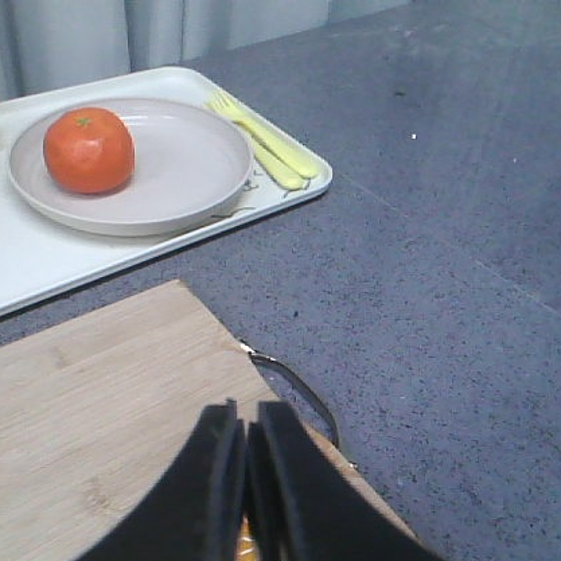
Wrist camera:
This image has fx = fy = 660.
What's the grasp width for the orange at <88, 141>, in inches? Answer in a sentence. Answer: For the orange at <88, 141>, the width is 3 inches.
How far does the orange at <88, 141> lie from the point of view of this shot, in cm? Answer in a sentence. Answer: From the lens, the orange at <88, 141> is about 50 centimetres away.
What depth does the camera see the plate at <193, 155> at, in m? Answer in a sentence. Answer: The plate at <193, 155> sits 0.60 metres from the camera.
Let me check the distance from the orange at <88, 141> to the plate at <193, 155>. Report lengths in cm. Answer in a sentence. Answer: The distance from the orange at <88, 141> to the plate at <193, 155> is 12 centimetres.
